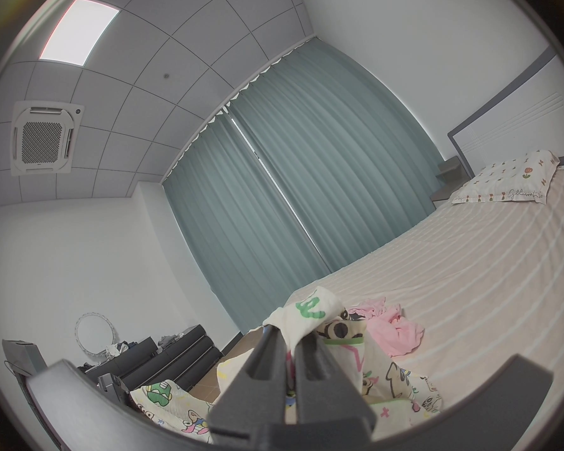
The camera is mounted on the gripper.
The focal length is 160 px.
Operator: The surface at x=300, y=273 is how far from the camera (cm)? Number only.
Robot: 176.9
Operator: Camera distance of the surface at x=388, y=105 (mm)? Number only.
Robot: 1274
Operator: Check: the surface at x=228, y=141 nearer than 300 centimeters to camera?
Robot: yep
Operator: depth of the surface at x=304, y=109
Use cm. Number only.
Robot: 158.2
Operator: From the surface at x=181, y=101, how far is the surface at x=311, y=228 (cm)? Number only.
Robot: 218.3
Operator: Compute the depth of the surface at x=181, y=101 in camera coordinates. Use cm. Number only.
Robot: 151.7
